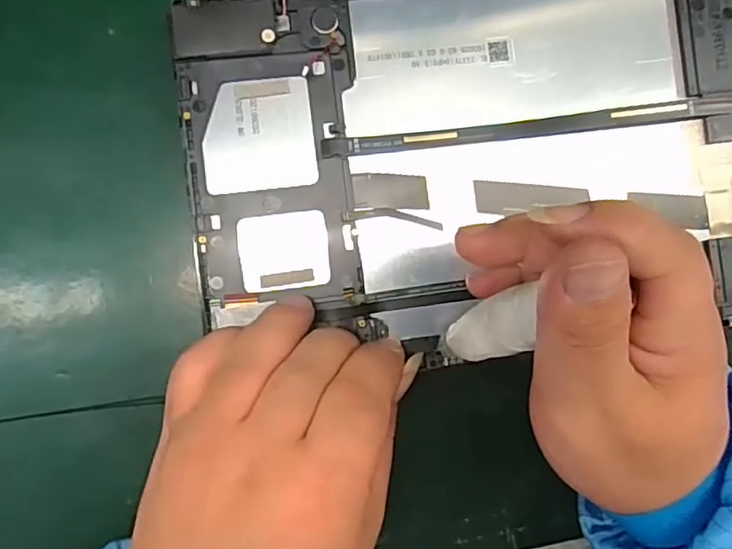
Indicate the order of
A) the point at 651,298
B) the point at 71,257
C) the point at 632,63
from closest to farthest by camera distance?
the point at 651,298 → the point at 632,63 → the point at 71,257

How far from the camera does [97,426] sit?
251mm

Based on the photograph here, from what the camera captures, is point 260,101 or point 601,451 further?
point 260,101

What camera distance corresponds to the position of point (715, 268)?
214 mm

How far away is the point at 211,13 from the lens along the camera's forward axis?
218 millimetres

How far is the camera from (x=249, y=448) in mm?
173

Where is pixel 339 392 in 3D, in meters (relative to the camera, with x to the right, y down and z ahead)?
(-0.007, 0.036, 0.182)

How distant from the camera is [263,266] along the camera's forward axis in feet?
0.73

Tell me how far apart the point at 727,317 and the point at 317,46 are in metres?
0.19

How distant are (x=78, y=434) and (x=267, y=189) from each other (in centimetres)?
12.8

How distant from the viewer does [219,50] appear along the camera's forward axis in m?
0.22

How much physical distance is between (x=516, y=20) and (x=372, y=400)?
0.506 feet

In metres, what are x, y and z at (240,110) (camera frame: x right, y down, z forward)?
(-0.046, -0.062, 0.221)

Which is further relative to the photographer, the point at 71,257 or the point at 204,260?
the point at 71,257

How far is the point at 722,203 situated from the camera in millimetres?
215

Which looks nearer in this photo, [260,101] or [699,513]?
[699,513]

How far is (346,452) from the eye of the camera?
172 millimetres

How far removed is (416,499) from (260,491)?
104 mm

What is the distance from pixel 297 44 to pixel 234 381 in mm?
124

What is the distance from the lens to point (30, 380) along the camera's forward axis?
249 millimetres

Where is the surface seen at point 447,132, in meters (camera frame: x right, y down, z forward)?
(0.032, -0.055, 0.218)

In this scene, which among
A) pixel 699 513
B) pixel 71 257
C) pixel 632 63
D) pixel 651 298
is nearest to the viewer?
pixel 651 298

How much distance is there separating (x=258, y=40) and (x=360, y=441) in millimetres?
149
